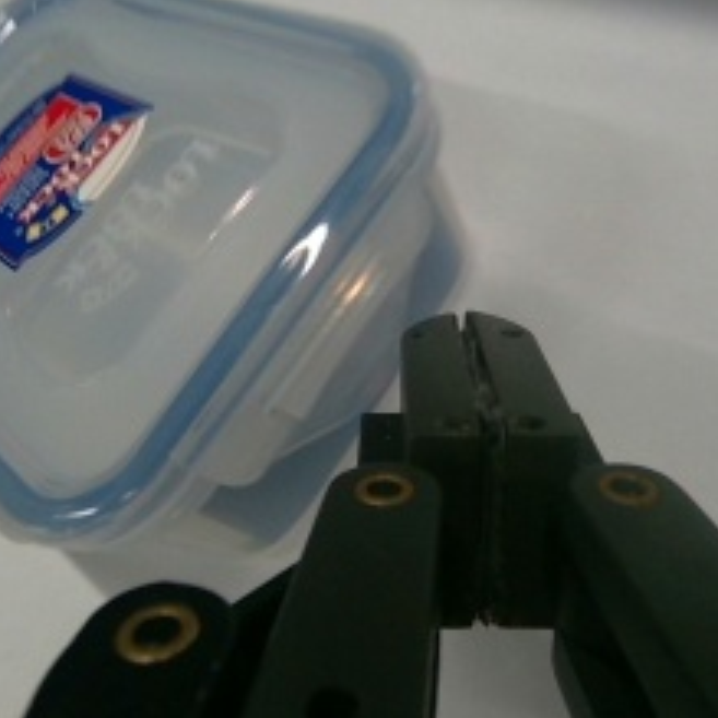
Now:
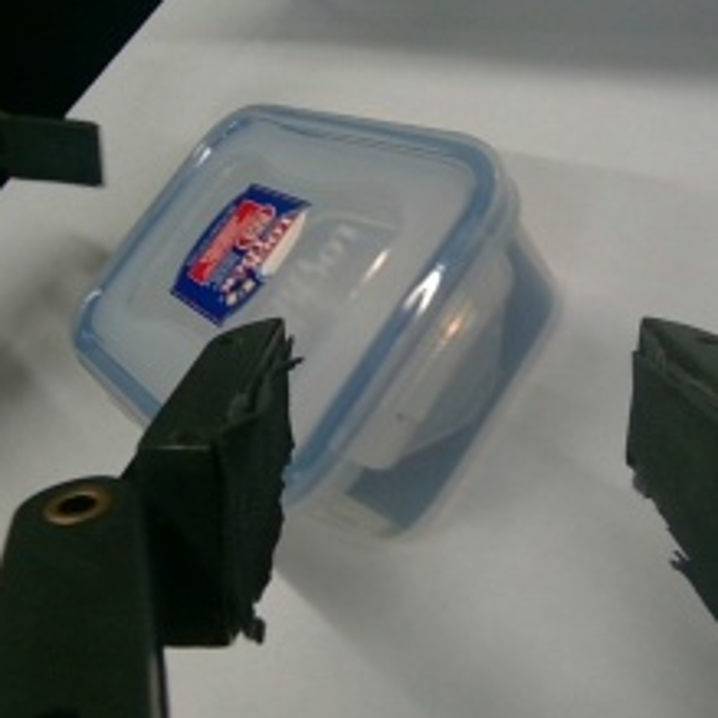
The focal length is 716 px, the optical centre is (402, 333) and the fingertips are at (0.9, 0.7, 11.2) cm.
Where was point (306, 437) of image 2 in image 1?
[138, 443]
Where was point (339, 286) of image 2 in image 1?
[190, 226]
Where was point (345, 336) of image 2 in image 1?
[198, 296]
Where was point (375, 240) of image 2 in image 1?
[243, 166]
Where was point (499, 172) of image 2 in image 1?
[421, 85]
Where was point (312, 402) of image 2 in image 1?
[147, 390]
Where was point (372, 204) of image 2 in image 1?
[240, 117]
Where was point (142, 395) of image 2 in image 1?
out of view
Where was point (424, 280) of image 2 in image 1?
[313, 225]
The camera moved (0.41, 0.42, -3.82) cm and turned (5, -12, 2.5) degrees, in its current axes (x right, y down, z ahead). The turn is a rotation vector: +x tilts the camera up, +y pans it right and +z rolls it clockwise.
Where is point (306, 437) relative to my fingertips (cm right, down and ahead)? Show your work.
In image 1: (138, 443)
Lens distortion: small
Without the rotation = (138, 443) rotated by (-5, 12, -2.5) degrees = (301, 509)
Disparity in y = 509 - 437 = 72 px
Pixels from centre = 509 - 333 = 176 px
Depth = (focal length × move down - pixels from centre × move ahead) / disparity = (716 × 0.42 - 176 × (-3.82)) / 72 = (300.72 - (-672.32)) / 72 = 973.04 / 72 = 13.5 cm
Right of the camera = (x - centre x) × depth / focal length = (306 - 402) × 13.5 / 716 = -1.8 cm
Down from the camera = (y - centre y) × depth / focal length = (437 - 333) × 13.5 / 716 = 2.0 cm
Offset = (right, down, depth) - fingertips = (-1.8, 2.0, 13.5) - (0.9, 0.7, 11.2) = (-2.7, 1.3, 2.3) cm
Between the fingers? no
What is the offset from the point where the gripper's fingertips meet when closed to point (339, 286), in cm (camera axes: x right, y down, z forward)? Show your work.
In image 1: (190, 226)
Lens distortion: small, but the parallax is too slight for a reliable depth
Depth ≈ 15.3 cm
Right of the camera = (x - centre x) × depth / focal length = (339 - 402) × 15.3 / 716 = -1.3 cm
Down from the camera = (y - centre y) × depth / focal length = (286 - 333) × 15.3 / 716 = -1.0 cm
Offset = (right, down, depth) - fingertips = (-1.3, -1.0, 15.3) - (0.9, 0.7, 11.2) = (-2.2, -1.7, 4.1) cm
Between the fingers? no
